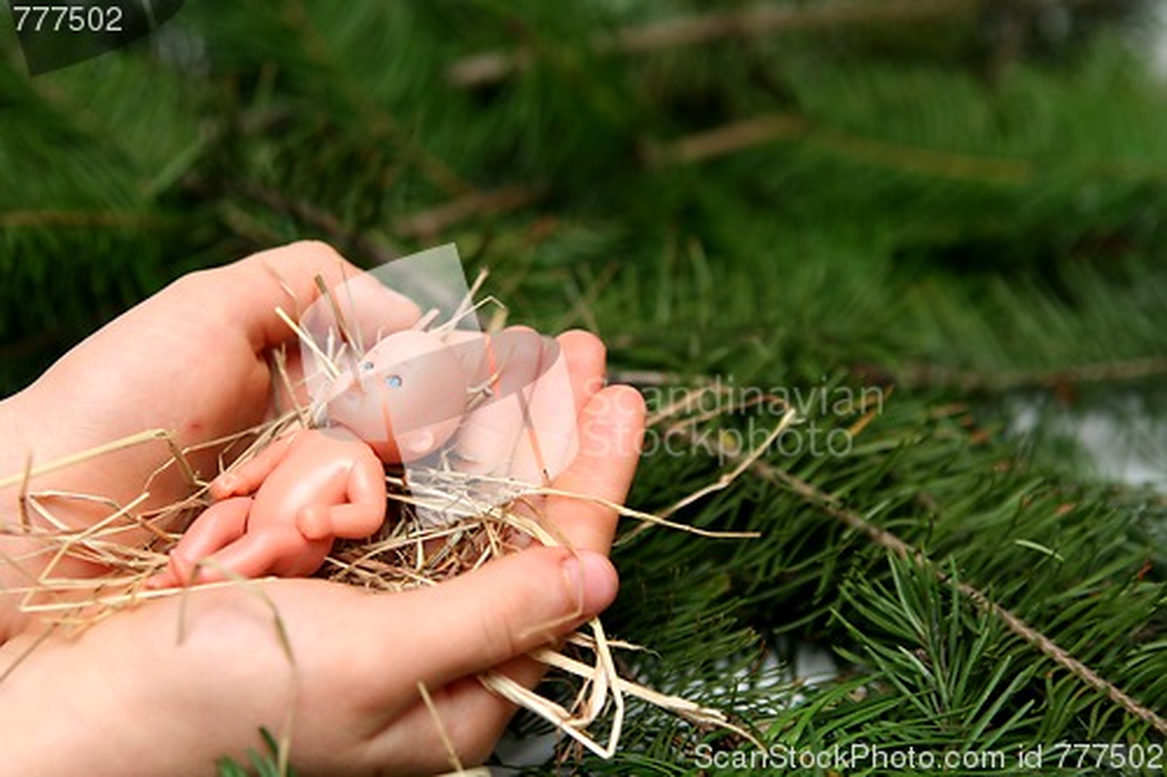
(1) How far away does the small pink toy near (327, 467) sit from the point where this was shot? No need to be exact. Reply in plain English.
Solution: The depth is 413 mm.
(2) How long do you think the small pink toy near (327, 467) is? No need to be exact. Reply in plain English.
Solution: My estimate is 95 mm.
